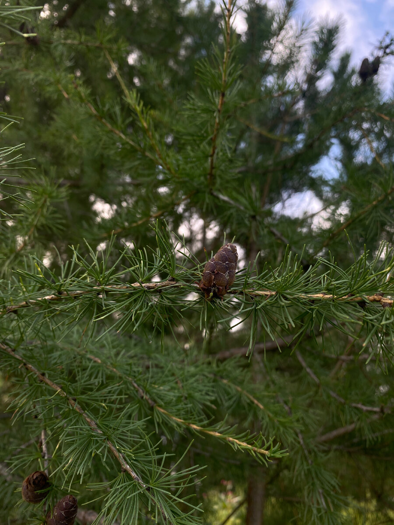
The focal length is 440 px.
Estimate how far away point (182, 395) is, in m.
0.360
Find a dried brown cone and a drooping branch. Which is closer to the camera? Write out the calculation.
Dried brown cone: at (219, 272), depth ≈ 22.3 cm
Drooping branch: at (179, 420), depth ≈ 29.4 cm
Depths: 22.3 < 29.4
Closer: dried brown cone
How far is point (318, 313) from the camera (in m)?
0.237
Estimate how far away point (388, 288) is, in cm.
22.1
